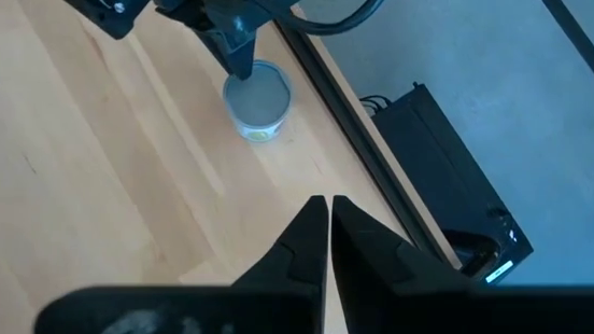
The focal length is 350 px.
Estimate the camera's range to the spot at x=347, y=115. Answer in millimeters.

395 millimetres

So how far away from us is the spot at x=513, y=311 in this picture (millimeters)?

35 millimetres

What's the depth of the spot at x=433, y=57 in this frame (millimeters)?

1356 millimetres

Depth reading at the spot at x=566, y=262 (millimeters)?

1363 millimetres

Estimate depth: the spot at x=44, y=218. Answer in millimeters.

369 millimetres

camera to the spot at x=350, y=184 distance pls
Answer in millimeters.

407 millimetres

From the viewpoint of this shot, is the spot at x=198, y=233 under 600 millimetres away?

Yes

